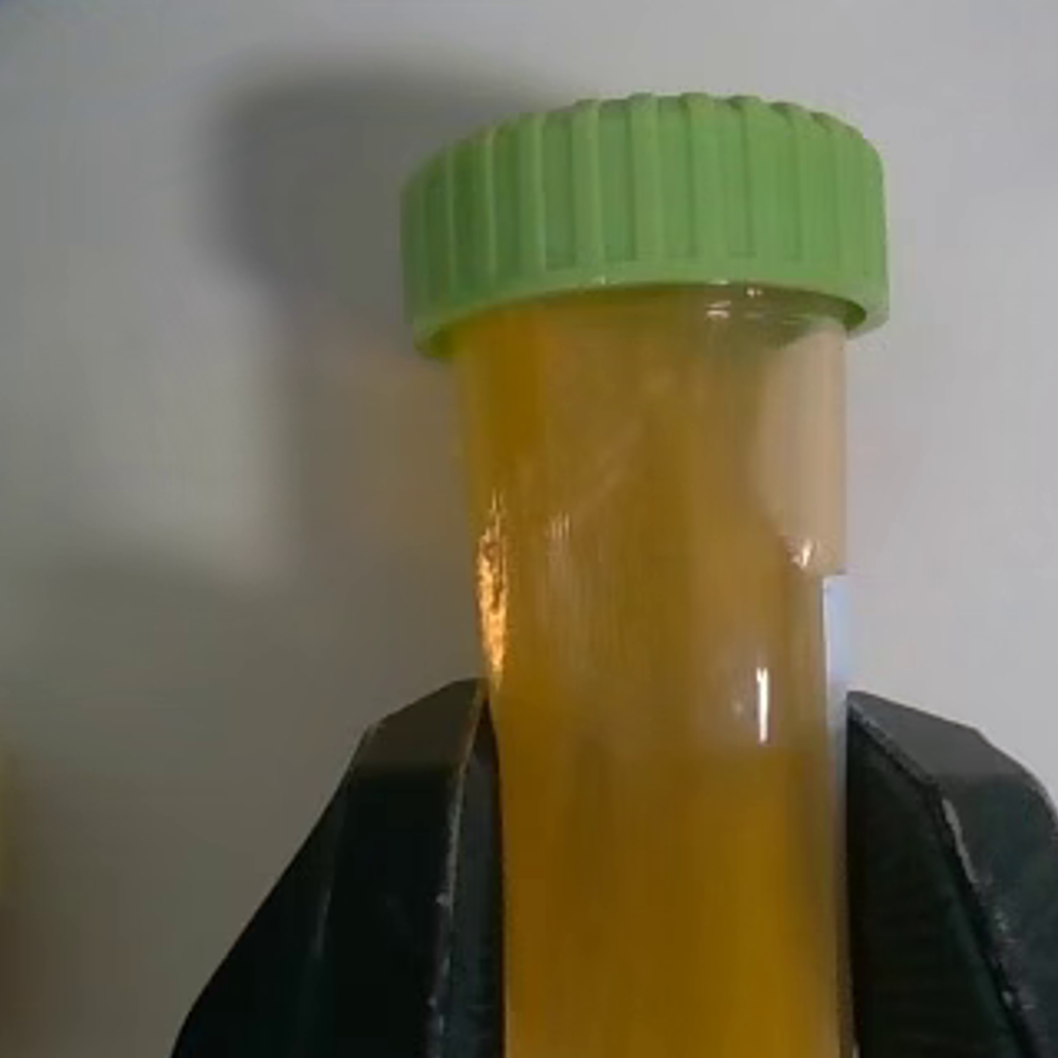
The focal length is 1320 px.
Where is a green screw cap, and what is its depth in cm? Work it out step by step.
Pixel: (623, 193)
Endpoints: (405, 229), (881, 204)
Span in the image = sqrt((881 - 405)^2 + (229 - 204)^2) = 477 px
True span: about 3.2 cm
Depth = focal length * true span / span in the image = 1320 * 3.2 / 477 = 8.9 cm
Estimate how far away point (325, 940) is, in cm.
6.8
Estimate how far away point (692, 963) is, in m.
0.084
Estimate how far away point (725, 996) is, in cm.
8.4
